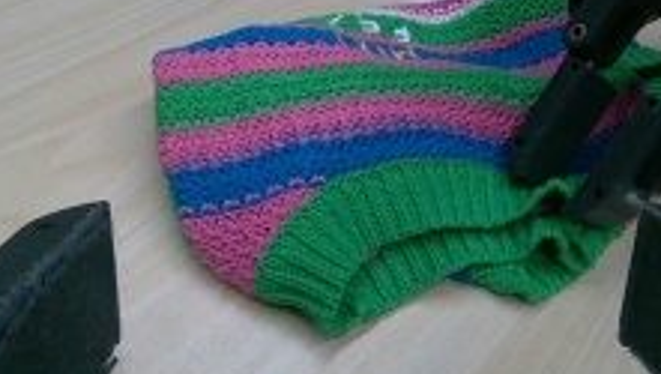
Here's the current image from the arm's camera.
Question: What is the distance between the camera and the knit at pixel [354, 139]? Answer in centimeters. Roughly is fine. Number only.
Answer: 20

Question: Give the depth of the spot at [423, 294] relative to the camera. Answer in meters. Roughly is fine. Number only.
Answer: 0.19

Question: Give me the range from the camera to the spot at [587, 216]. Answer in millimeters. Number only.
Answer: 185

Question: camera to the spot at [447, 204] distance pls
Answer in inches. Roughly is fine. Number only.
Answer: 8

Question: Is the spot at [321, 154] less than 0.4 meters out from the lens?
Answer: Yes.

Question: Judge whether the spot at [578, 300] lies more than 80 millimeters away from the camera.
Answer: Yes.

